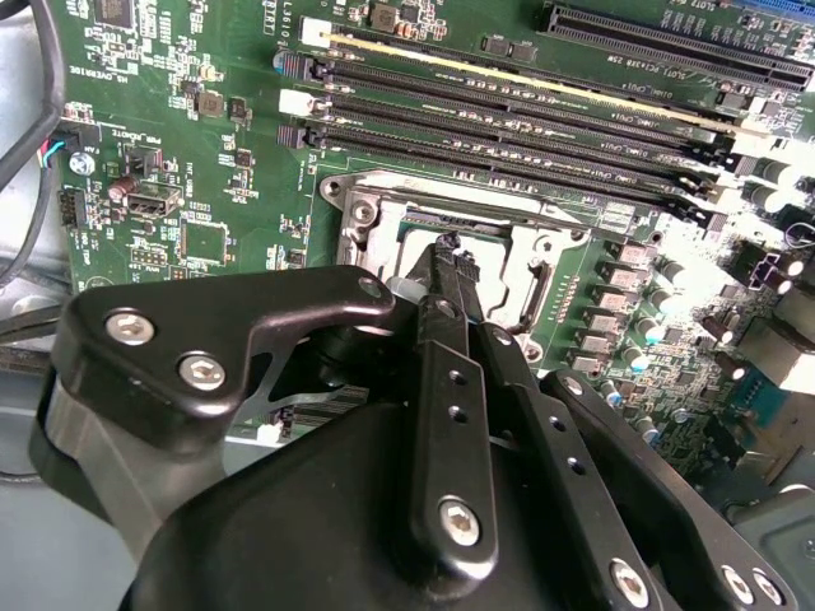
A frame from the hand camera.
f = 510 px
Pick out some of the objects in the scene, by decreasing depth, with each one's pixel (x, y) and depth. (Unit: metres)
black cable: [43, 330]; 0.213 m
green computer motherboard: [614, 173]; 0.180 m
black cable: [47, 180]; 0.151 m
black cable: [28, 144]; 0.148 m

